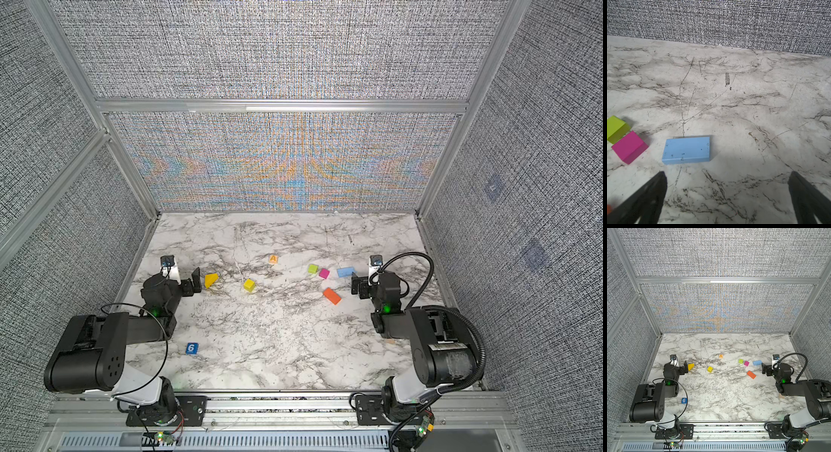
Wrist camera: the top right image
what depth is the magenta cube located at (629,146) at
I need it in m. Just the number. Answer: 0.168
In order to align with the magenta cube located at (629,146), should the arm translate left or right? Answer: left
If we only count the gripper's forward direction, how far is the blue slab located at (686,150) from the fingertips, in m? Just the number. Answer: 0.063
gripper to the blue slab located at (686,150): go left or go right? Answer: left
